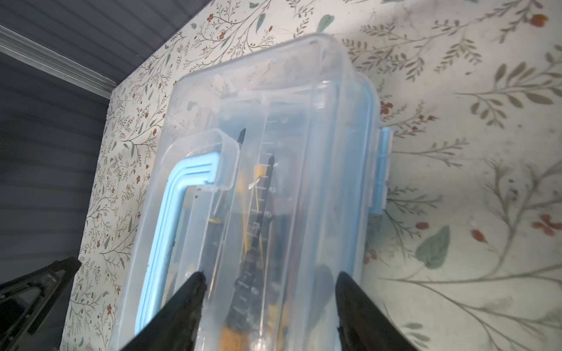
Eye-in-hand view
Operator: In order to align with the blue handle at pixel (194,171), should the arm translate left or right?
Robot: Left.
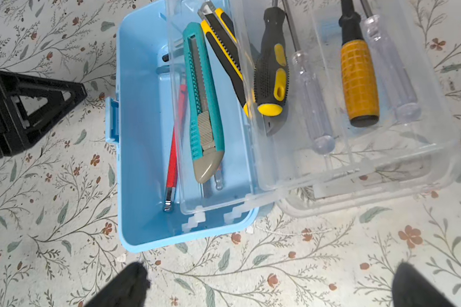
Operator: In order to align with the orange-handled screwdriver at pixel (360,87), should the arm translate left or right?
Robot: Right.
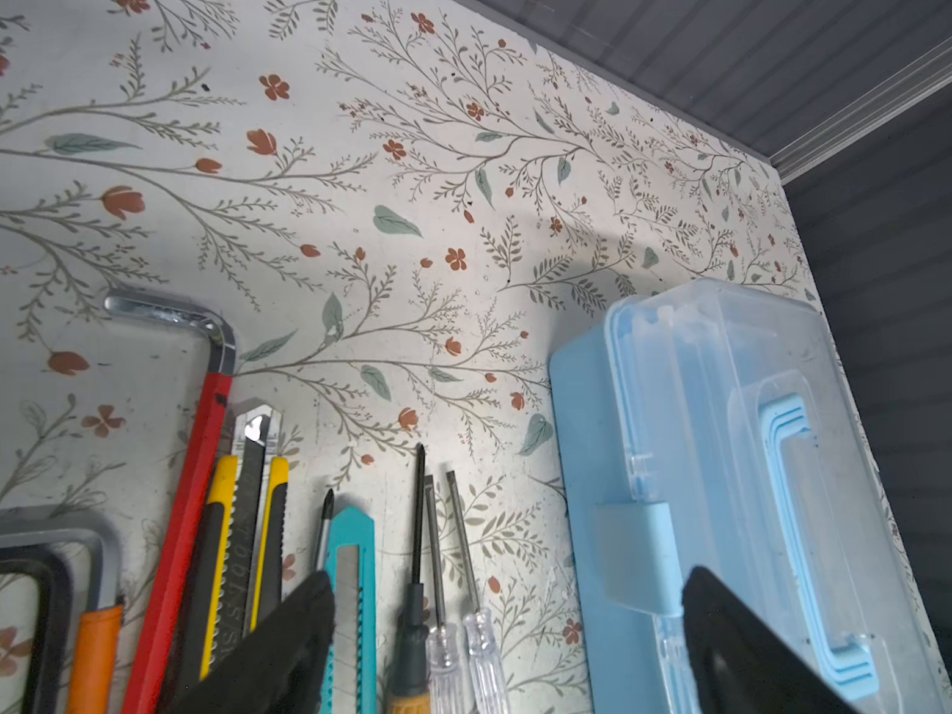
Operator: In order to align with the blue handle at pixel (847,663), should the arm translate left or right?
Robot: Right.
